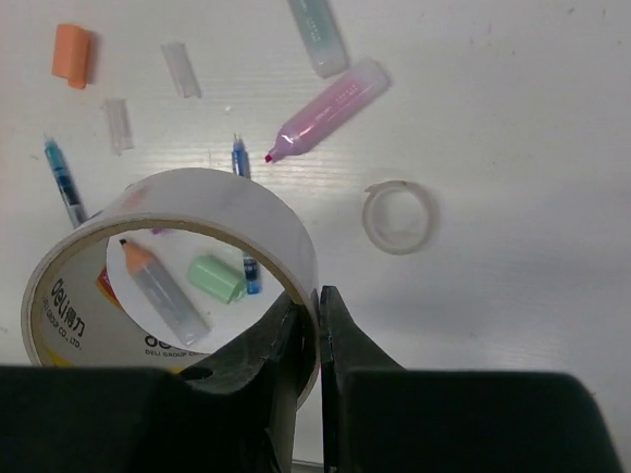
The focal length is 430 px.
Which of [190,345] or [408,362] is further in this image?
[190,345]

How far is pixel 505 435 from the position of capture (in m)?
0.030

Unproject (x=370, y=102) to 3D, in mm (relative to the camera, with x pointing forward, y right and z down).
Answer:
(305, 39, -96)

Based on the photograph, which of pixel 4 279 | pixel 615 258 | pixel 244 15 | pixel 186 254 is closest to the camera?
pixel 615 258

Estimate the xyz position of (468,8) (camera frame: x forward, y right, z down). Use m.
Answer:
(0.286, 0.104, -0.155)

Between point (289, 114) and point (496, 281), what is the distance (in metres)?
0.193

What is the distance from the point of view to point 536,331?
0.974 feet

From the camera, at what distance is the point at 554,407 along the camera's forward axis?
3.1 cm

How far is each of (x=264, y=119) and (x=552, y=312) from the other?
25.0 centimetres

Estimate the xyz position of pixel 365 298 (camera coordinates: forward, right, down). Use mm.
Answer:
(320, 37, 47)

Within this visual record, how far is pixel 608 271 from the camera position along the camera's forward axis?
0.929 feet

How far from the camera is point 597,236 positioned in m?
0.283

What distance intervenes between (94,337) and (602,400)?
325 mm

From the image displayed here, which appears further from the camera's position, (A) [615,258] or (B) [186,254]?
(B) [186,254]

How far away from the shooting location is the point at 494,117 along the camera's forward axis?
0.289 meters

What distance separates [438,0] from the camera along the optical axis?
28.9cm

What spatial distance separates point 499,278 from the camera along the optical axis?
0.298m

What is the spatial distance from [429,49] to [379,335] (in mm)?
208

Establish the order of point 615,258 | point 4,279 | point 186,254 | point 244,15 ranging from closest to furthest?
point 615,258
point 244,15
point 186,254
point 4,279

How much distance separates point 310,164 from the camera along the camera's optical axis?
12.53 inches

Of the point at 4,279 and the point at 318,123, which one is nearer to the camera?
the point at 318,123

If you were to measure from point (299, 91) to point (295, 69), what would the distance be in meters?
0.017

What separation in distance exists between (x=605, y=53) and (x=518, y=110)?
0.206 ft
